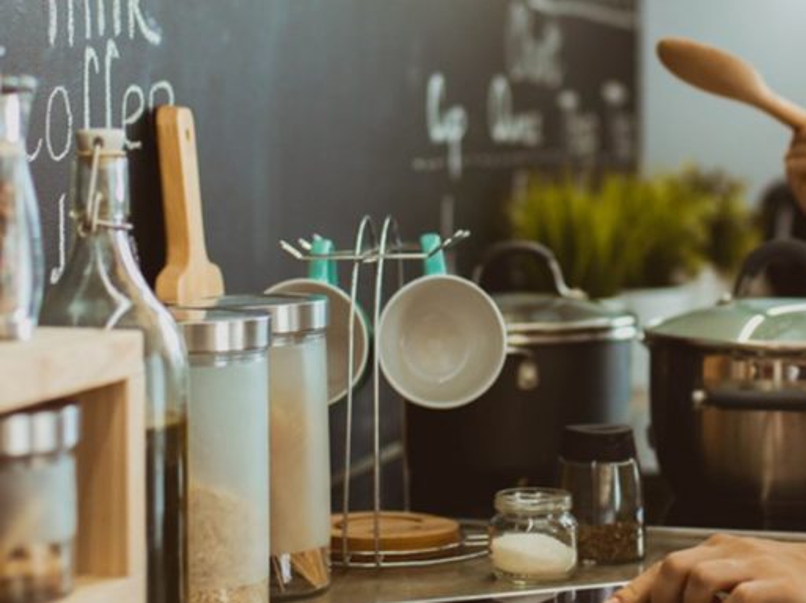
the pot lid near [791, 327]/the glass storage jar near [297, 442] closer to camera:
glass storage jar
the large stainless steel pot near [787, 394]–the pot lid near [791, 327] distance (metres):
0.07
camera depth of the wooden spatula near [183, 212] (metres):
2.06
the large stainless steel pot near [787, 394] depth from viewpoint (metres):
2.24
